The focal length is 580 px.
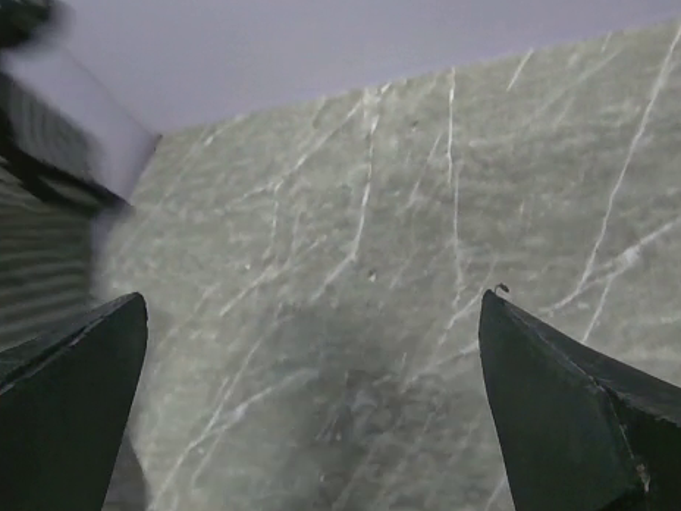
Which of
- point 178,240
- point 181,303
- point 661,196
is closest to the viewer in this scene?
point 661,196

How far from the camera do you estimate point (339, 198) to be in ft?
2.18

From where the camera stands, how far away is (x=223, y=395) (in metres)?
0.60

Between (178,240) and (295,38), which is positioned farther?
(178,240)

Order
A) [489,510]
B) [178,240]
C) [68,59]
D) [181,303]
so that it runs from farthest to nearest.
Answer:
[68,59] → [178,240] → [181,303] → [489,510]

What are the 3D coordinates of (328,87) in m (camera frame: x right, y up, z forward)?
(-0.018, 0.233, 0.791)

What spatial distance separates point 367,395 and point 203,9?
0.53 meters

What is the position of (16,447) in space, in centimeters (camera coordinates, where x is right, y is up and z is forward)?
(-5.0, -3.0, 8.9)

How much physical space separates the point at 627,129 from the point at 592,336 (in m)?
0.20

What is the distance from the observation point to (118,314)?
0.426 ft

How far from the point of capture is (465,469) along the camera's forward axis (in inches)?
17.17

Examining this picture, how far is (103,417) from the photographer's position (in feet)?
0.40

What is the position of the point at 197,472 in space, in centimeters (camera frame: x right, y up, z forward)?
(-14.0, -21.1, 56.3)

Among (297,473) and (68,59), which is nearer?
(297,473)

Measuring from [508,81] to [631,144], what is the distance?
0.17 m

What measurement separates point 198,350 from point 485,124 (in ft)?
1.32

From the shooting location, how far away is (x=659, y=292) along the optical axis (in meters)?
0.43

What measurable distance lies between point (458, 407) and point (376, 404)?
7.4 centimetres

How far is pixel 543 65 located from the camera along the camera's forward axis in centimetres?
61.4

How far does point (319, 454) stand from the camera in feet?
1.66

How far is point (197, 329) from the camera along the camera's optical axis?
672 millimetres

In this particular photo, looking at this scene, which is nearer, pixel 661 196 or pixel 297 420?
pixel 661 196

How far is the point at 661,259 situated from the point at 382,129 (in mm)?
353
